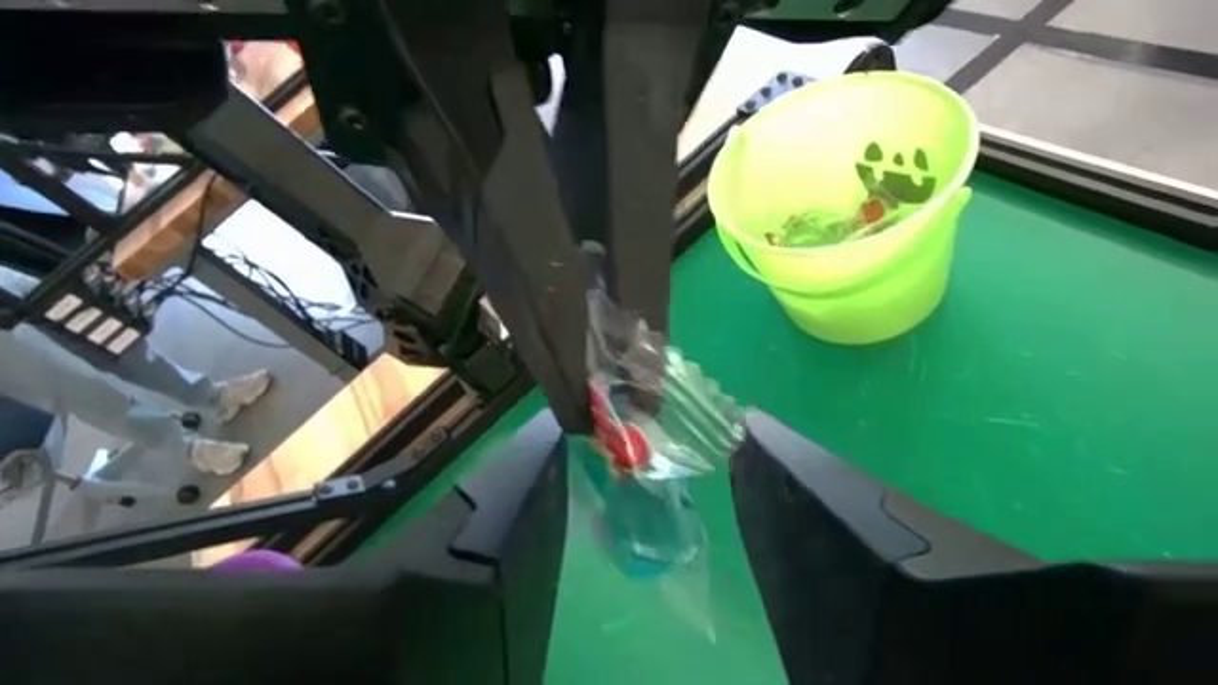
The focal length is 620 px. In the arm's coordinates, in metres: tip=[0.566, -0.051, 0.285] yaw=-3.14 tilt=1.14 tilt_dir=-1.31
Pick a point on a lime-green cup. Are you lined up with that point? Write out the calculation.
Lime-green cup: at (868, 136)
Spot straight below the gripper: (667, 445)
Gap right in the picture ≈ 0.083 m
Gap up in the picture ≈ 0.317 m
Picture right, in the arm's axes = (cos(yaw), sin(yaw)) = (cos(-3.14), sin(-3.14)) = (-1.000, -0.002)
Picture up, in the arm's axes = (-sin(yaw), cos(yaw)) = (0.002, -1.000)
Move = gap right × picture right + gap up × picture up = 0.083 × (-1.000, -0.002) + 0.317 × (0.002, -1.000) = (-0.082, -0.317) m
New position = tip + move = (0.566, -0.051) + (-0.082, -0.317) = (0.484, -0.368) m
Length of the move = √((-0.082)² + (-0.317)²) = 0.327 m
Lined up (within 0.02 m)? 0.327 ≥ 0.02, so no
